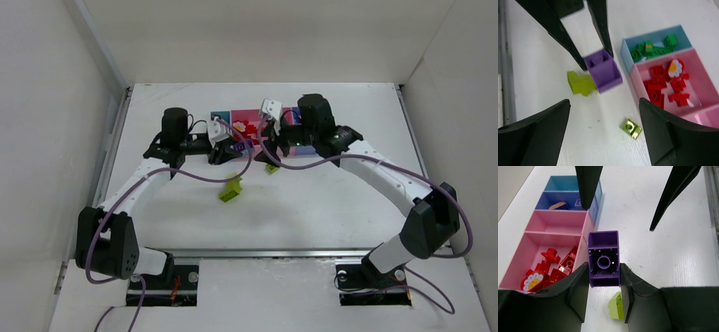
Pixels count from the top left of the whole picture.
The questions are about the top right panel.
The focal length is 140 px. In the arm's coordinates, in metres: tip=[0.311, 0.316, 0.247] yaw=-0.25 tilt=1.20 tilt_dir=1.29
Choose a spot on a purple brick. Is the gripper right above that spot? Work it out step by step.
Purple brick: pixel (603, 69)
Where the gripper would land: (602, 118)
Offset right in the image ≈ -0.001 m
Offset up in the image ≈ 0.037 m
Image right, in the arm's axes = (cos(yaw), sin(yaw)) = (cos(-0.25), sin(-0.25)) = (0.969, -0.247)
Image up, in the arm's axes = (-sin(yaw), cos(yaw)) = (0.247, 0.969)
Move = offset right · image right + offset up · image up = -0.001 · (0.969, -0.247) + 0.037 · (0.247, 0.969) = (0.008, 0.036) m
Target = tip + move = (0.311, 0.316) + (0.008, 0.036) = (0.319, 0.352) m
Length of the move = √(0.008² + 0.036²) = 0.037 m
Lined up (within 0.02 m)? 0.037 ≥ 0.02, so no
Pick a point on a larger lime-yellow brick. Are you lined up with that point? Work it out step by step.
Larger lime-yellow brick: pixel (581, 84)
Where the gripper would land: (602, 118)
Offset right in the image ≈ -0.051 m
Offset up in the image ≈ 0.075 m
Image right, in the arm's axes = (cos(yaw), sin(yaw)) = (cos(-0.25), sin(-0.25)) = (0.969, -0.247)
Image up, in the arm's axes = (-sin(yaw), cos(yaw)) = (0.247, 0.969)
Move = offset right · image right + offset up · image up = -0.051 · (0.969, -0.247) + 0.075 · (0.247, 0.969) = (-0.031, 0.085) m
Target = tip + move = (0.311, 0.316) + (-0.031, 0.085) = (0.280, 0.401) m
Length of the move = √((-0.031)² + 0.085²) = 0.090 m
Lined up (within 0.02 m)? 0.090 ≥ 0.02, so no
